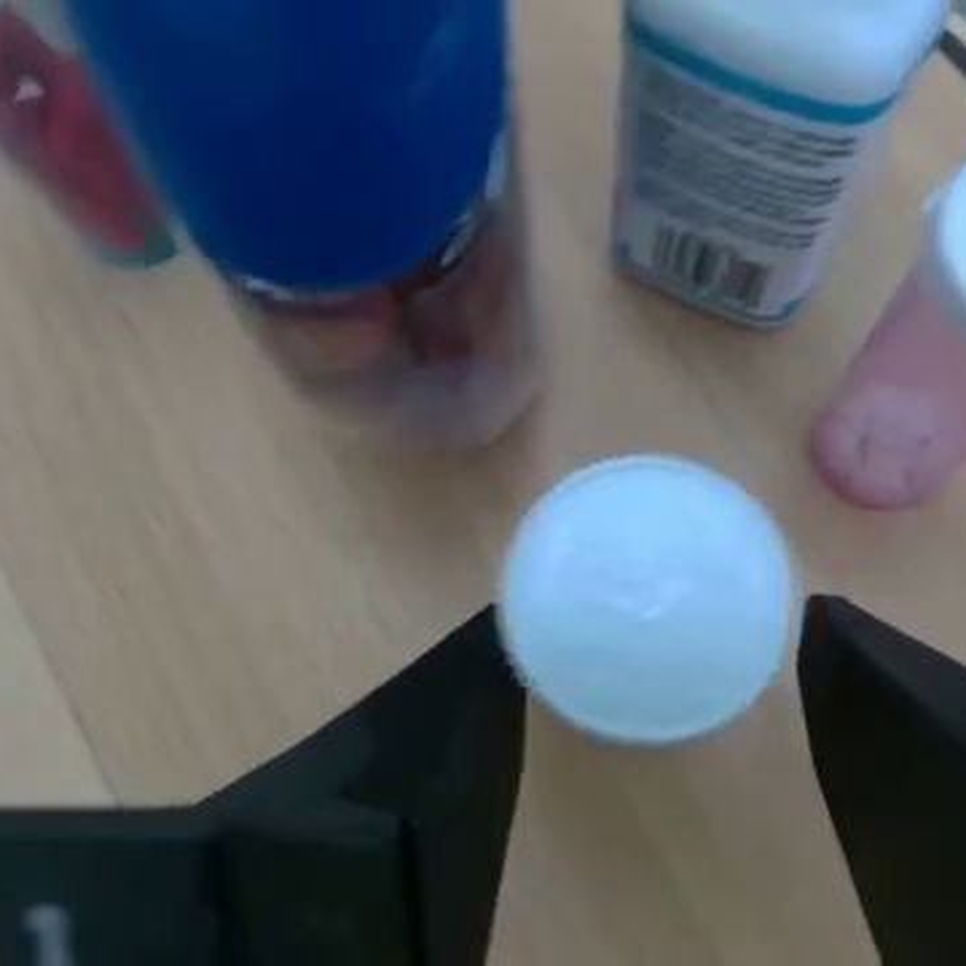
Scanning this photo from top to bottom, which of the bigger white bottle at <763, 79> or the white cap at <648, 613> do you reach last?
The white cap.

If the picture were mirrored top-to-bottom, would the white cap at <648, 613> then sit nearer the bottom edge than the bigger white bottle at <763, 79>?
No.

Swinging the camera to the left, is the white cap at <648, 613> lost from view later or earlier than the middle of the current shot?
Earlier.

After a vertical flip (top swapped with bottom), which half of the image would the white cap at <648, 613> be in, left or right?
Right.

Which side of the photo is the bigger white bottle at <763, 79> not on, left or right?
Left.

